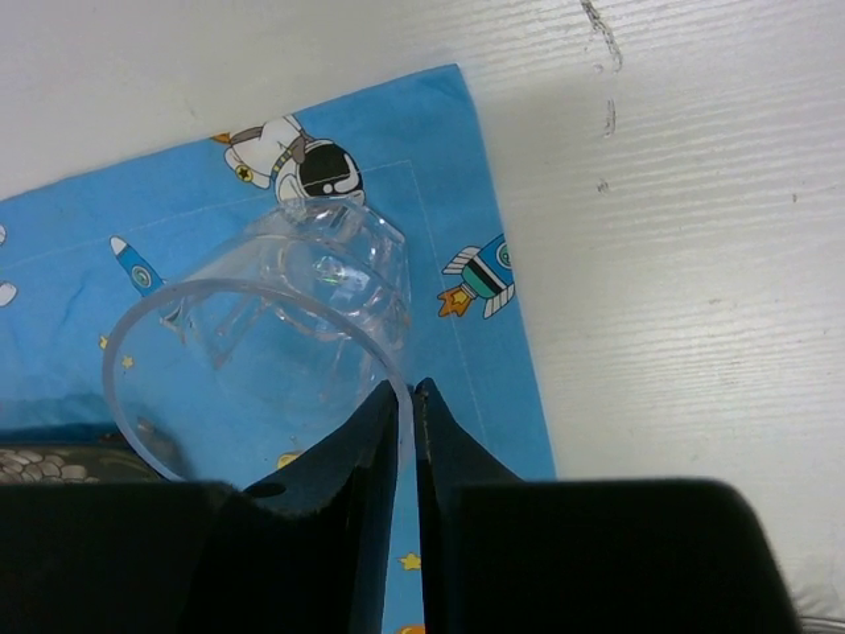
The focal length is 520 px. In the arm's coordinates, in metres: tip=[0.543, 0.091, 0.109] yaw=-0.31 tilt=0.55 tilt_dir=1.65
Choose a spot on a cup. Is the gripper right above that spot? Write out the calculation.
Cup: at (239, 363)
Going straight down, the gripper lands at: (452, 304)
Gap right in the picture ≈ -0.099 m
Gap up in the picture ≈ -0.034 m
Picture right, in the arm's axes = (cos(yaw), sin(yaw)) = (cos(-0.31), sin(-0.31)) = (0.952, -0.305)
Picture up, in the arm's axes = (-sin(yaw), cos(yaw)) = (0.305, 0.952)
Move = gap right × picture right + gap up × picture up = -0.099 × (0.952, -0.305) + (-0.034) × (0.305, 0.952) = (-0.105, -0.002) m
New position = tip + move = (0.543, 0.091) + (-0.105, -0.002) = (0.438, 0.089) m
Length of the move = √((-0.105)² + (-0.002)²) = 0.105 m
Lined up (within 0.02 m)? 0.105 ≥ 0.02, so no
